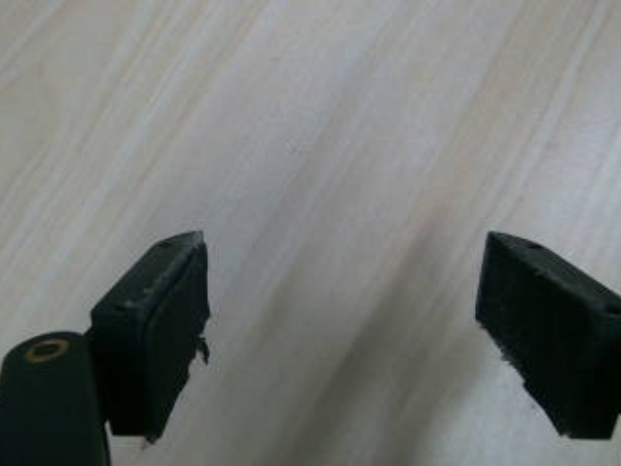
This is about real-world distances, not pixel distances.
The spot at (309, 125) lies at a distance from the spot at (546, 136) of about three inches.
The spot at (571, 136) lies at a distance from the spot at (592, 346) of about four inches.
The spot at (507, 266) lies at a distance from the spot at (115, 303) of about three inches.
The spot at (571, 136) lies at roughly five inches from the camera.
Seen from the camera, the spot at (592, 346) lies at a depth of three inches.
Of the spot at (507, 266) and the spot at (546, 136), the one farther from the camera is the spot at (546, 136).
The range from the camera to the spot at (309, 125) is six inches.
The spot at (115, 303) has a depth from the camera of three inches.
